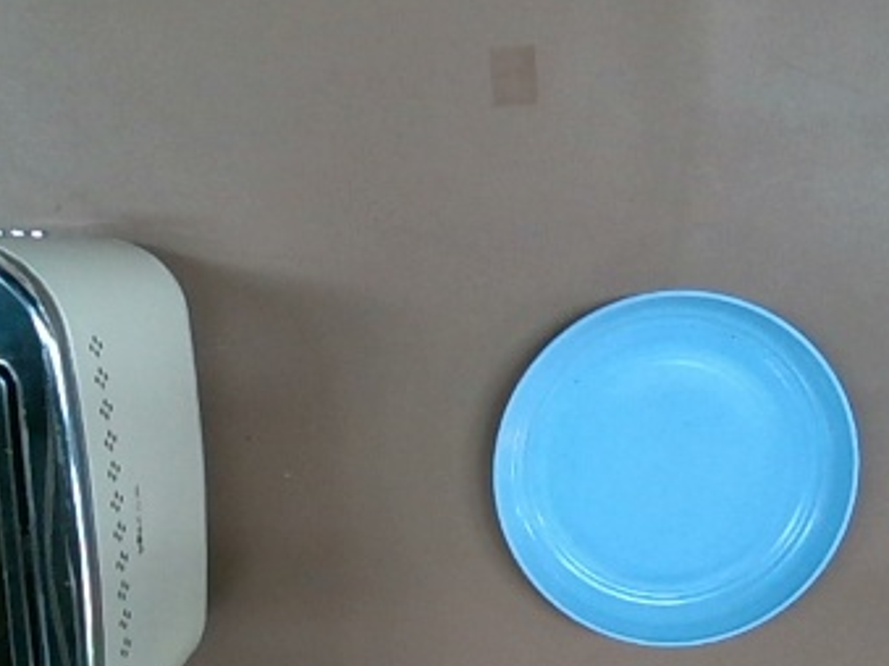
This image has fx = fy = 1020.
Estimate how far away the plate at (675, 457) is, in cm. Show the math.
True size ≈ 20.0 cm
Edges: (494, 469), (858, 469)
Size in the image = 858 - 494 = 364 px
Distance from the camera = focal length * true size / size in the image = 1020 * 20.0 / 364 = 56.0 cm
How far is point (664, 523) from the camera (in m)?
0.57
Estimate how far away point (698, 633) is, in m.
0.57
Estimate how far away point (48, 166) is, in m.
0.54
